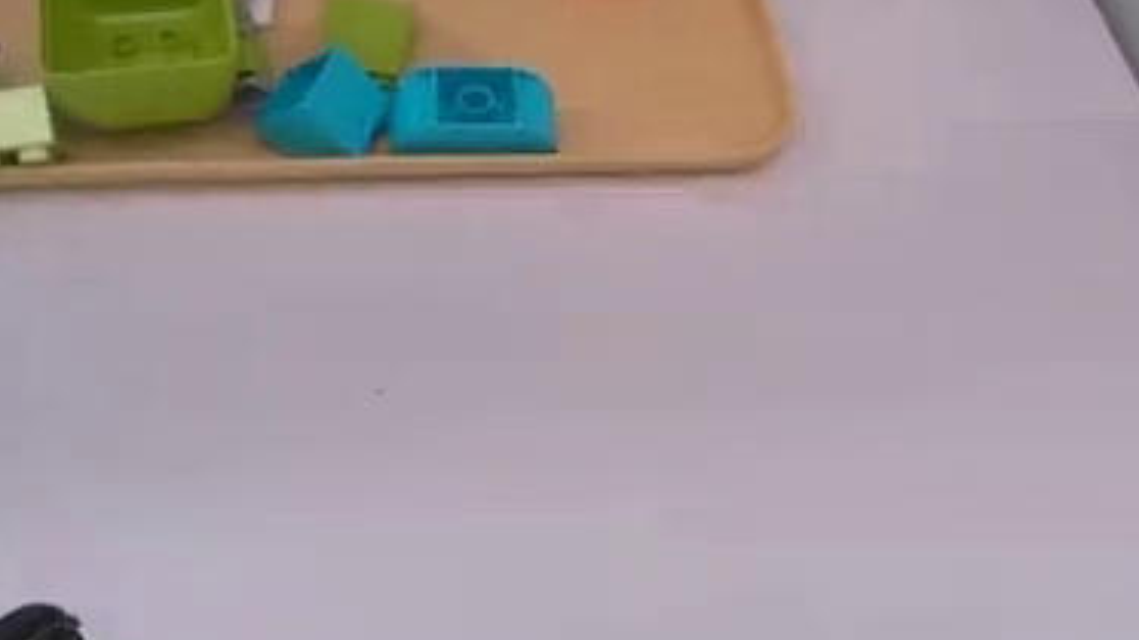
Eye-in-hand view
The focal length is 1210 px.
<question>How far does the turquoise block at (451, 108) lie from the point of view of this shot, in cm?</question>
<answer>About 45.0cm.</answer>
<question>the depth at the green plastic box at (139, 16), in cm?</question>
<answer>About 44.9cm.</answer>
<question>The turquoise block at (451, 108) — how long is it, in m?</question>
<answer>About 0.059m.</answer>
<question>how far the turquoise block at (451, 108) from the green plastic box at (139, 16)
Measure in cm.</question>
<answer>About 12.2cm.</answer>
